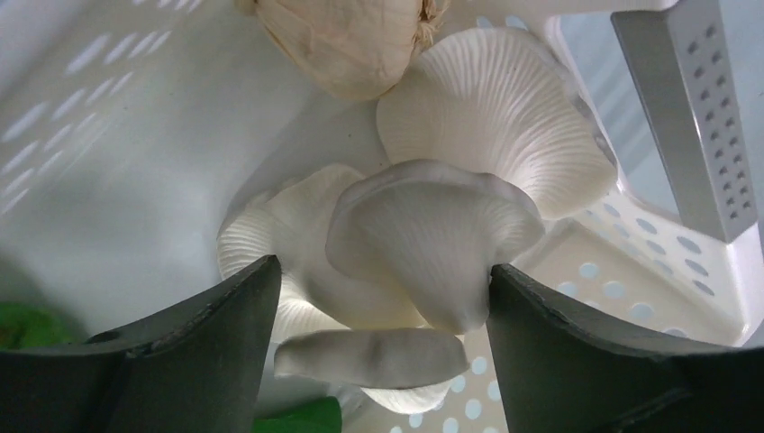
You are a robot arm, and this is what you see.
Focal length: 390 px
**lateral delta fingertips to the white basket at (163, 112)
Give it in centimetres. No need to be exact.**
7 cm left

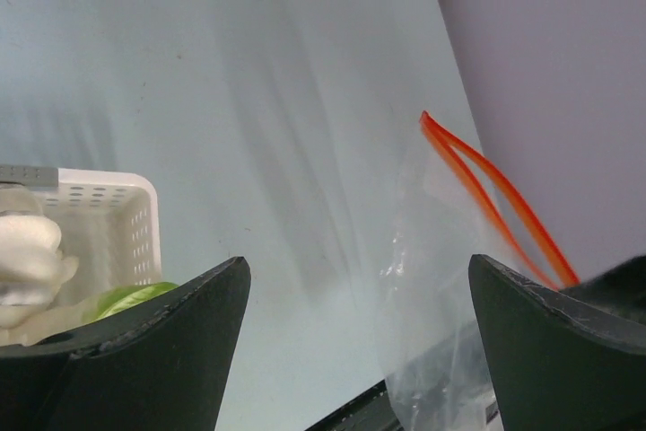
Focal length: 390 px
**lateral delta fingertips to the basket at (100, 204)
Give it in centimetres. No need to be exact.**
23 cm left

